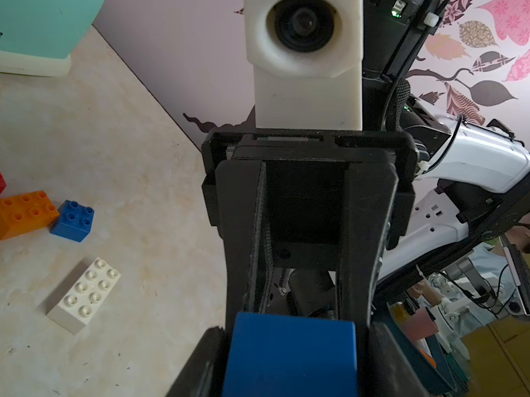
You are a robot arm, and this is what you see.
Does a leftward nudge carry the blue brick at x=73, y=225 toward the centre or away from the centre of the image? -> Away from the centre
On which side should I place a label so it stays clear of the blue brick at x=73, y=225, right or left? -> Right
